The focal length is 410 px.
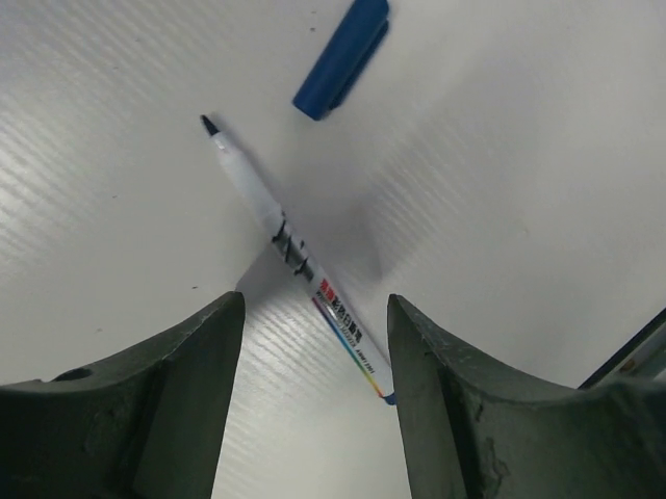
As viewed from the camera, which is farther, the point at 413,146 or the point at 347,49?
the point at 413,146

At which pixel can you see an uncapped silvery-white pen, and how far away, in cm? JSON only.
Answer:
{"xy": [297, 255], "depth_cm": 14.7}

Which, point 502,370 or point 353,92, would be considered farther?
point 353,92

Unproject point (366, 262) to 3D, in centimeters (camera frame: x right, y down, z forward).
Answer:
(1.3, 0.4, 15.7)

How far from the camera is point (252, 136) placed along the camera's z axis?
5.22 inches

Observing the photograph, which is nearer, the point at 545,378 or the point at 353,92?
the point at 353,92

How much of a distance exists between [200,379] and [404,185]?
95 mm

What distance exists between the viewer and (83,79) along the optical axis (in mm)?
117

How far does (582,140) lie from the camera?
0.16 m

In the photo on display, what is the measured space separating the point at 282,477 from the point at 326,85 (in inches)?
6.50

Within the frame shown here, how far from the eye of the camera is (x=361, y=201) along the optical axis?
148 millimetres

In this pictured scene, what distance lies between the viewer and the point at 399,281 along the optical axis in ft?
0.53

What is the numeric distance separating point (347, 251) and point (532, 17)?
104 mm

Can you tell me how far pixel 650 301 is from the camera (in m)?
0.20

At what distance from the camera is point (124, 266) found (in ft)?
0.45

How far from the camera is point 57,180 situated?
124 millimetres

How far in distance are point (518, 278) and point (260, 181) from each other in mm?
117

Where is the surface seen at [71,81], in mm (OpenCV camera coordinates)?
(-75, -49, 117)
